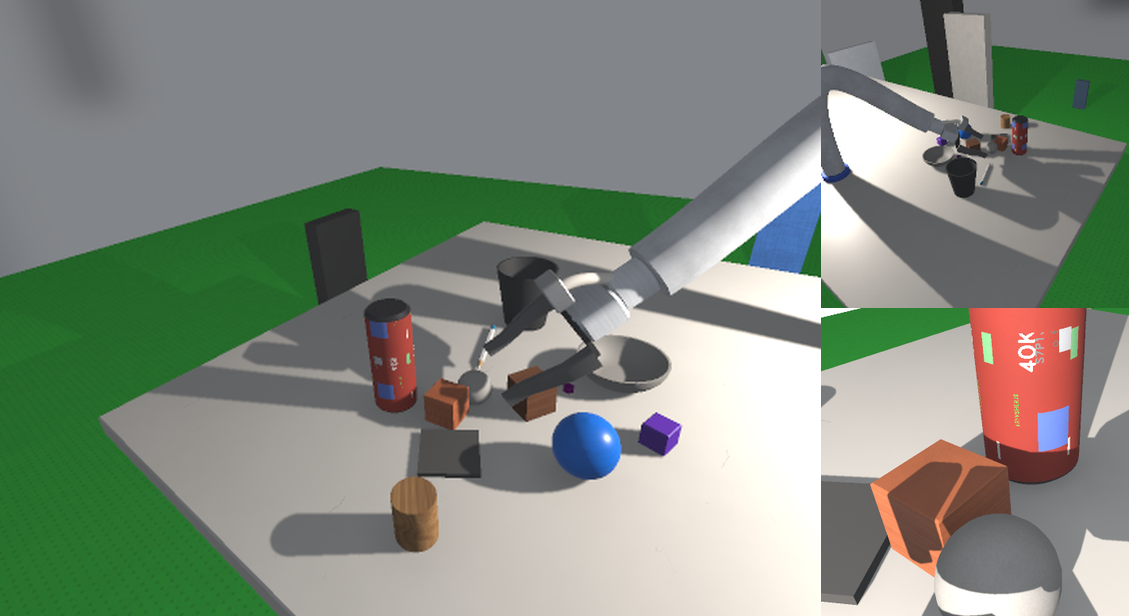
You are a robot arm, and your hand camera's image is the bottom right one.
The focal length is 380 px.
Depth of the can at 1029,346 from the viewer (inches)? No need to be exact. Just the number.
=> 6
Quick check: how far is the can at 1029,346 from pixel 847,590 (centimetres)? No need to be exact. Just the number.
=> 12
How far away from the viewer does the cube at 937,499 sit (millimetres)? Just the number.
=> 140
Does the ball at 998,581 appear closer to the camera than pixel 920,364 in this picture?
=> Yes
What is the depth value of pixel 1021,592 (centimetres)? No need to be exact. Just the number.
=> 11
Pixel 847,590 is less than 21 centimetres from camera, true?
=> Yes
